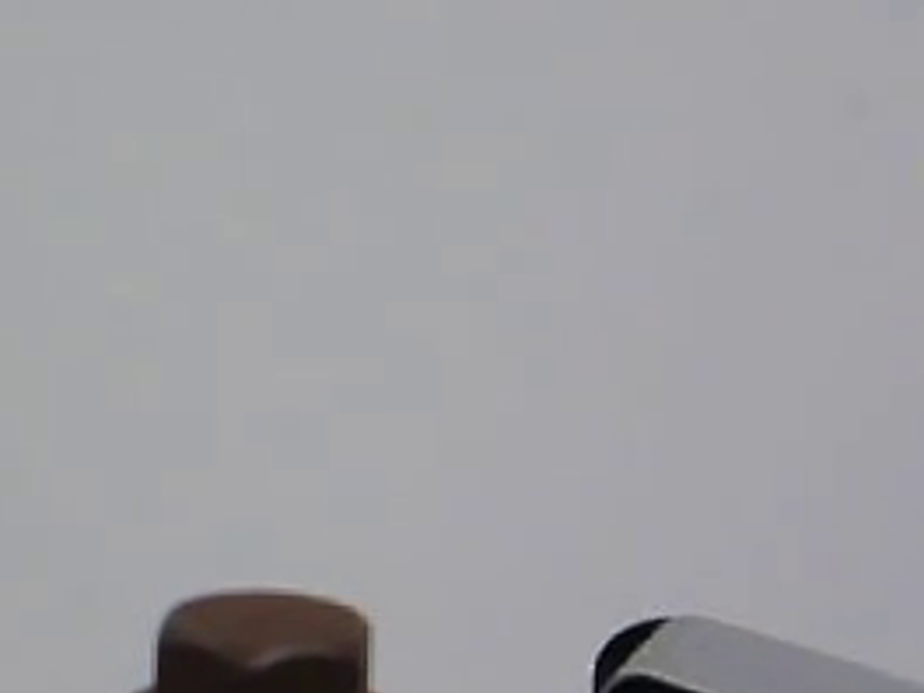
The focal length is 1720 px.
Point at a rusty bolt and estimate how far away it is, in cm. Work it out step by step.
Location: (260, 680)
Endpoints: (155, 666), (369, 666)
Apparent size = 369 − 155 = 214 px
True size ≈ 1.4 cm
Distance = focal length × true size / apparent size = 1720 × 1.4 / 214 = 11.3 cm
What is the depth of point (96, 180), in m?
0.704
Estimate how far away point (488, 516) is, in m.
0.676
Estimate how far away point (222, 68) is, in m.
0.676
